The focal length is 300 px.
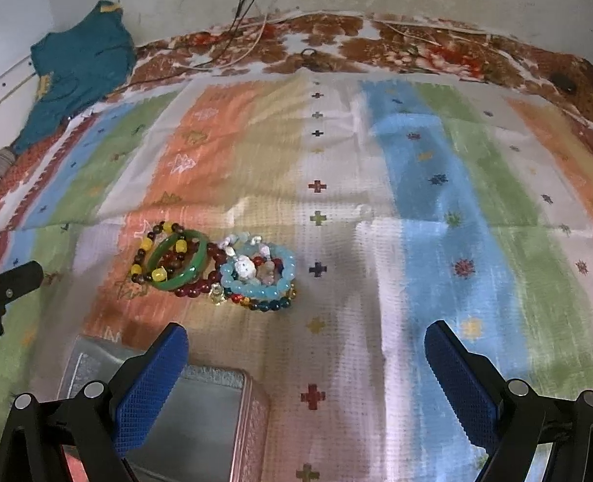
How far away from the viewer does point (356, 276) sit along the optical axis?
0.255 metres

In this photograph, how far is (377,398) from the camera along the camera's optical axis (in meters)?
0.185

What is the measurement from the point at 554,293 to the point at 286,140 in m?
0.383

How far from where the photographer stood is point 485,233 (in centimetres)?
26.8

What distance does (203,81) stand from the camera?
0.576 meters

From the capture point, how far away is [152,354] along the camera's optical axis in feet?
0.279

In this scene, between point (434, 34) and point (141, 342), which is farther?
point (434, 34)

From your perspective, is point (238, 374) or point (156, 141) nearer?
point (238, 374)

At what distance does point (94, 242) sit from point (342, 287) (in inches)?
11.59

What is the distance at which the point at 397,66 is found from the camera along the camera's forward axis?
1.887ft

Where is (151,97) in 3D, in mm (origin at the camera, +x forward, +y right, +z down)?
(570, -336, -328)

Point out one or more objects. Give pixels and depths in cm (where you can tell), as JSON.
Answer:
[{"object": "pale blue bead bracelet", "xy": [259, 287]}, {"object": "brown-and-yellow bead bracelet", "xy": [145, 253]}, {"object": "teal garment", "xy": [79, 69]}, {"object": "floral sheet", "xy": [409, 49], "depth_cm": 60.6}, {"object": "green bangle", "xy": [179, 261]}, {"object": "dark red bead bracelet", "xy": [196, 287]}]

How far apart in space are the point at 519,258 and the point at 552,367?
0.121 m

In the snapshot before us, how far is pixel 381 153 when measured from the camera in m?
0.363

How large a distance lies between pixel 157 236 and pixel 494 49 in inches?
36.79

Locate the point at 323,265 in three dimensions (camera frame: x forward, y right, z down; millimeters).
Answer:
(269, 24, 22)

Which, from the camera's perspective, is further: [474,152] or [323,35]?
[323,35]

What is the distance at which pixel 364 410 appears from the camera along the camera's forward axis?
0.179m
